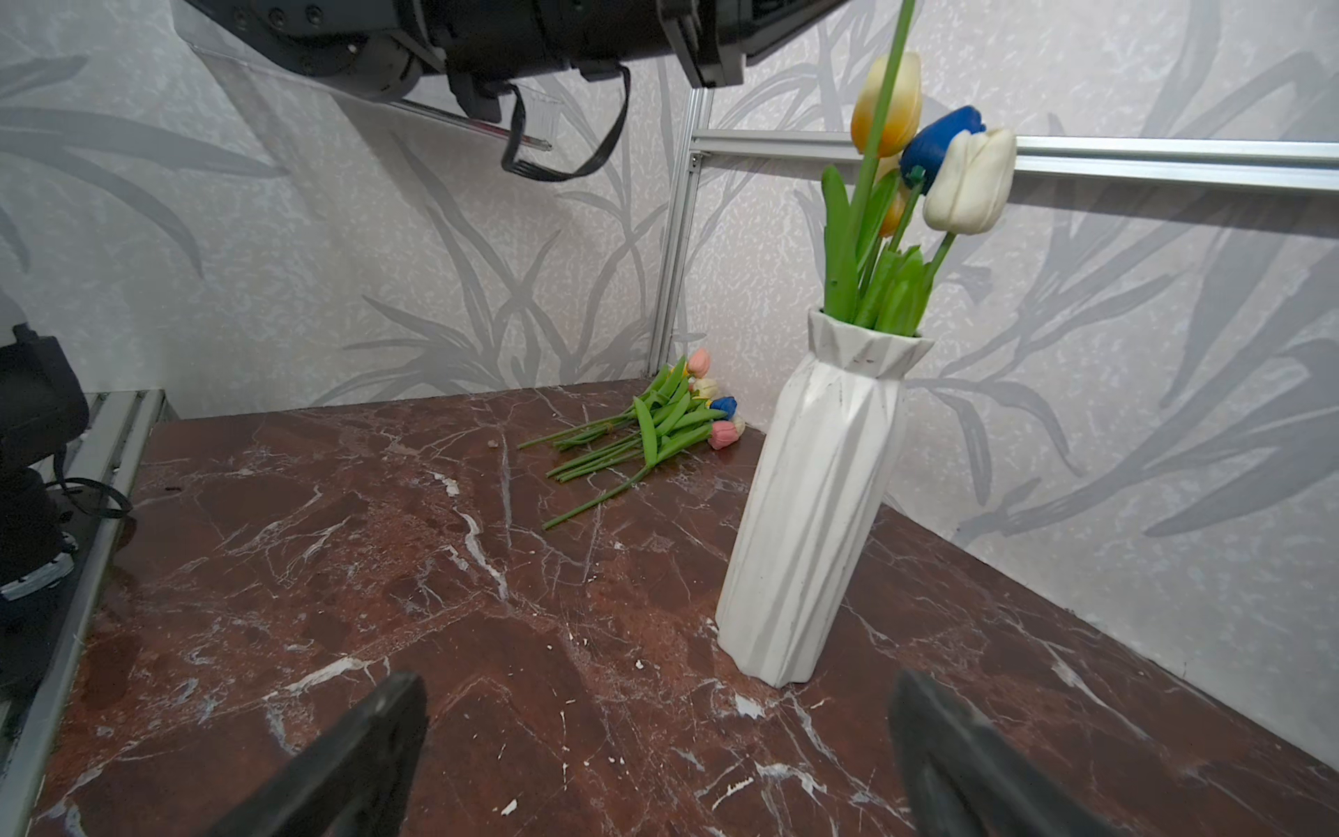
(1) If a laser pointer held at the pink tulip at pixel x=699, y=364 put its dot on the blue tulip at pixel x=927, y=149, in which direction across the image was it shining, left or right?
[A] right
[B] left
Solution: [A]
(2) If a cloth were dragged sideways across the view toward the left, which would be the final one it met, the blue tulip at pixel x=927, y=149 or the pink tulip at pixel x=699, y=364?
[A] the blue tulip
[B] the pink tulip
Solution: [B]
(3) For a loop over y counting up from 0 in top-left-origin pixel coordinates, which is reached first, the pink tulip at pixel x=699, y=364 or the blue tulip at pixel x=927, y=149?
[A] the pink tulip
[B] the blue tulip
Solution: [B]
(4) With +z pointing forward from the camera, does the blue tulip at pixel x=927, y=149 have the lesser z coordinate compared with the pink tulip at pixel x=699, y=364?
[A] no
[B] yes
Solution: [B]
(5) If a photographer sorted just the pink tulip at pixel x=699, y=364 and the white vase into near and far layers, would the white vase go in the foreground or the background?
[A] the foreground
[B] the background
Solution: [A]
